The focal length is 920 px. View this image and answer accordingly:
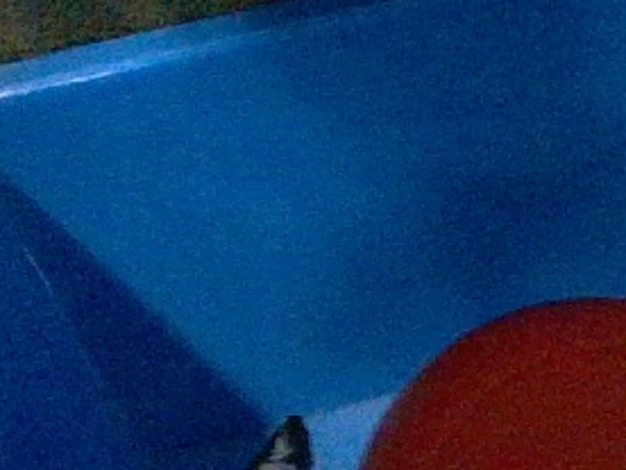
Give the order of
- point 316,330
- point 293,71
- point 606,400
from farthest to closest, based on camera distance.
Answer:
point 316,330 → point 293,71 → point 606,400

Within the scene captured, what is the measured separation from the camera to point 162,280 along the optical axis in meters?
0.296

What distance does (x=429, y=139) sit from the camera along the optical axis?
0.279 meters

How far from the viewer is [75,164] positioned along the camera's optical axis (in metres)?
0.264

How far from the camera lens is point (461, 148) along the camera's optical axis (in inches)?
11.14

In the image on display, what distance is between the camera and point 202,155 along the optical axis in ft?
0.884

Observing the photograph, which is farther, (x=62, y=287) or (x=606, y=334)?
(x=62, y=287)

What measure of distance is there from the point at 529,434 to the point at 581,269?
27.0 cm

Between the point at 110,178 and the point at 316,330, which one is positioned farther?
the point at 316,330

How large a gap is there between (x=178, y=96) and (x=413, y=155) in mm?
74

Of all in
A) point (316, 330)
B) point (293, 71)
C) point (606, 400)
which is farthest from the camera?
point (316, 330)

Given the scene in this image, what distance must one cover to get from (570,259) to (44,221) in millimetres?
177

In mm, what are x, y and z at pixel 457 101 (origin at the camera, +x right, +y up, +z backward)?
(43, 40, -272)

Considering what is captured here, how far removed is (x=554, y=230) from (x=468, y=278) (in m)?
0.034

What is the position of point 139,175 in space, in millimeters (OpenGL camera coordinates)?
(-49, 17, -270)

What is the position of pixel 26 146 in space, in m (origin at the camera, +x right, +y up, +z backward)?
(-0.077, 0.024, -0.258)

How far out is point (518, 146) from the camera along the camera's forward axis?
0.941 ft

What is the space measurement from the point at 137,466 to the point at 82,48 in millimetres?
145

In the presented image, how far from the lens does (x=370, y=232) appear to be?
29.9cm

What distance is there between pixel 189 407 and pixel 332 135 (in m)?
0.120

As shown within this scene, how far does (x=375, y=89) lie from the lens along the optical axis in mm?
264

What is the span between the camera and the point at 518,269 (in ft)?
1.053

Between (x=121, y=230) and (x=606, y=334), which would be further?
(x=121, y=230)
